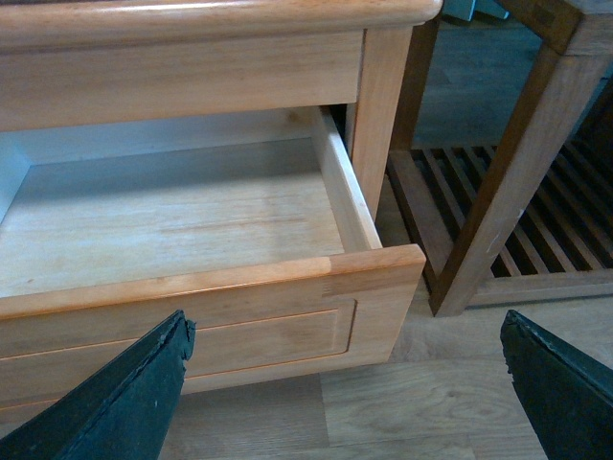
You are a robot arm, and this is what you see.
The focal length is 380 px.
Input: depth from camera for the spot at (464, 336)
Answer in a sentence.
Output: The distance between the lens and the spot at (464, 336) is 626 mm.
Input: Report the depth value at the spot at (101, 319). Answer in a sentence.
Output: The camera is separated from the spot at (101, 319) by 210 mm.
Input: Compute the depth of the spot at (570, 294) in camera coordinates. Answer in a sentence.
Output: The camera's distance to the spot at (570, 294) comes out to 642 mm.
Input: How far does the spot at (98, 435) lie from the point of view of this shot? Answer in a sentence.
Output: The spot at (98, 435) has a depth from the camera of 63 mm.
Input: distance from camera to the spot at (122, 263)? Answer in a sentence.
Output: The spot at (122, 263) appears at a camera distance of 358 mm.
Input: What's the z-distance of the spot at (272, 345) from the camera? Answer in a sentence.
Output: The spot at (272, 345) appears at a camera distance of 264 mm.
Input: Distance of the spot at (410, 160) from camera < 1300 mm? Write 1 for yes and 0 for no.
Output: 1
